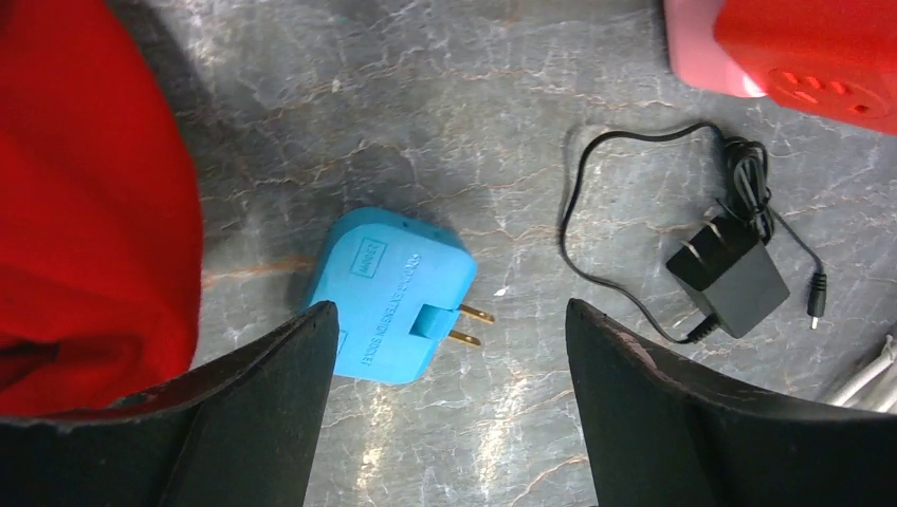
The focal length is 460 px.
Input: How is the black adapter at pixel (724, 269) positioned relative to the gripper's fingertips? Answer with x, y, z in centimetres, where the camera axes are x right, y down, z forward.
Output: 11.9, -1.2, 4.9
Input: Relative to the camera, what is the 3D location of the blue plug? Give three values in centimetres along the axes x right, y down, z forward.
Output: -2.1, 0.4, 16.1
